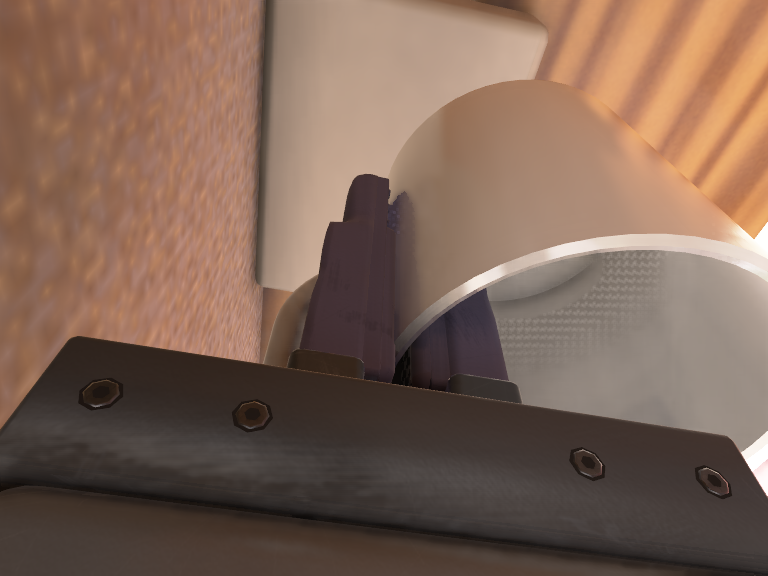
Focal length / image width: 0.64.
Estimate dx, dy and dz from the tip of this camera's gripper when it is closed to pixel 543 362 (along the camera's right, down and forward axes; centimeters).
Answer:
(5.1, 4.5, 1.7)

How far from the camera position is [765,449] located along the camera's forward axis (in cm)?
168.7

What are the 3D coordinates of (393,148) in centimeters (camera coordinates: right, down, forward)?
(0.6, -8.9, 31.9)

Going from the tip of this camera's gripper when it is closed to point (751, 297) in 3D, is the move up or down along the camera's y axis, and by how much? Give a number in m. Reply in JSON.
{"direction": "down", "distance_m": 0.022}

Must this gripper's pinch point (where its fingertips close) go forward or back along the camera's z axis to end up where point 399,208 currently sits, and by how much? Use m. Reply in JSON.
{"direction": "back", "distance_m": 0.022}

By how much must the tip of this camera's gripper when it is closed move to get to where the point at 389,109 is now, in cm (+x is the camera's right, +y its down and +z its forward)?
(0.0, -8.8, 15.2)

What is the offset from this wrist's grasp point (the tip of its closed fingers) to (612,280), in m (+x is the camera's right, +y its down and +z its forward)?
(0.075, 0.018, 0.019)

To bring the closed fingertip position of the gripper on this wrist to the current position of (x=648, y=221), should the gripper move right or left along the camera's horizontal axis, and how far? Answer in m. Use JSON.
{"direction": "right", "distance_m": 0.039}

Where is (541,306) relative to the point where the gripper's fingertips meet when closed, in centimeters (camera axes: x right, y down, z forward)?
(5.6, 2.7, 3.6)

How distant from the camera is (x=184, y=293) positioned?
22.0cm

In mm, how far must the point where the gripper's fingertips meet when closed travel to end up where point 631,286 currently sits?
80

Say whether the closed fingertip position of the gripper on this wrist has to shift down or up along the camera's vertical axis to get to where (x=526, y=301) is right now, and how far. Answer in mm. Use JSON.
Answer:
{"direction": "down", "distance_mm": 25}

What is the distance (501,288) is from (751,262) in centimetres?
11.4

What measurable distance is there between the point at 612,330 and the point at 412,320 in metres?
0.100

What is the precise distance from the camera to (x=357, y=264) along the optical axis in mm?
106

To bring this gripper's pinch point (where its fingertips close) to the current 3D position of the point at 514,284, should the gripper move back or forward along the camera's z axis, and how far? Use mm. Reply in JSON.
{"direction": "forward", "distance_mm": 39}

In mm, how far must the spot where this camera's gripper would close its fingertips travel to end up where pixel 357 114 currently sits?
178

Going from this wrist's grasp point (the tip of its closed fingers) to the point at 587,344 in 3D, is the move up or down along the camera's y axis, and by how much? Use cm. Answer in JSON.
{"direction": "down", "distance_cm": 3.9}

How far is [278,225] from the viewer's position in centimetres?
35.7

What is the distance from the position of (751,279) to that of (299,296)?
118mm
